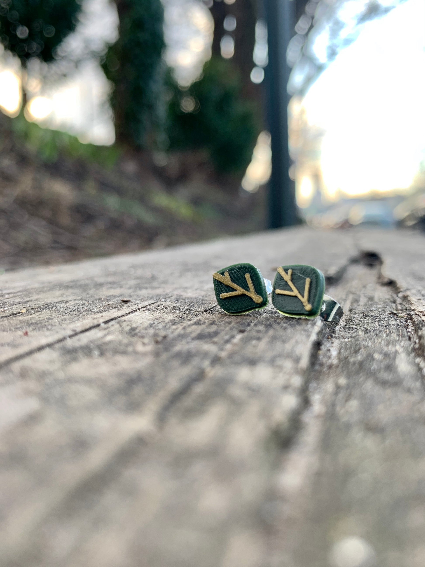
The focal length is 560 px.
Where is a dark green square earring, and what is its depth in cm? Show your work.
Position in the image: (304, 293)
Opposite edges: (276, 276), (340, 317)
Size in the image = √((340 - 276)² + (317 - 276)²) = 76 px
Physical size ≈ 1.4 cm
Depth = focal length × physical size / size in the image = 560 × 1.4 / 76 = 10.3 cm
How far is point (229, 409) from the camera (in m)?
0.070
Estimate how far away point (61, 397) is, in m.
0.073
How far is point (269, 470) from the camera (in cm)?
6.2
